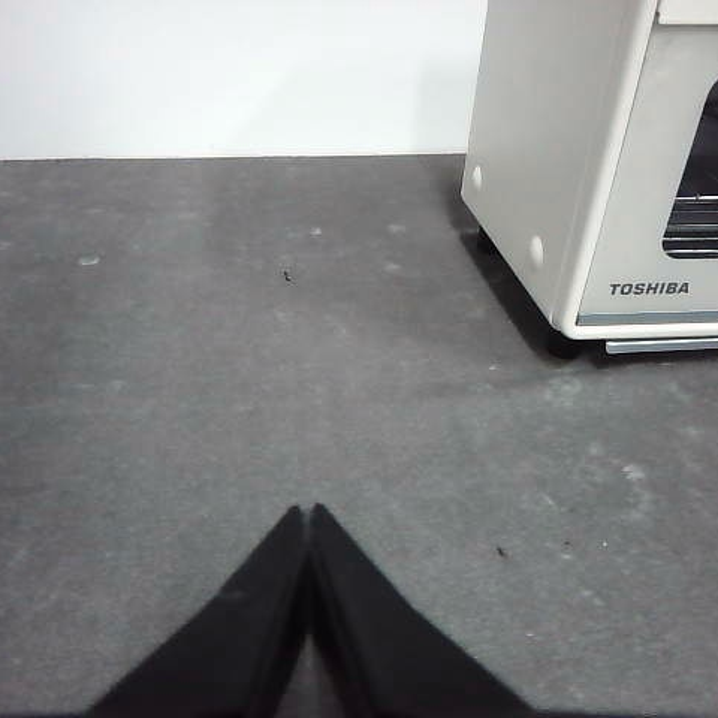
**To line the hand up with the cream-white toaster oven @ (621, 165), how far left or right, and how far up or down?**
right: 14 centimetres, then up: 5 centimetres

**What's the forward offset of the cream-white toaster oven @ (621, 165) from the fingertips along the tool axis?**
22 centimetres

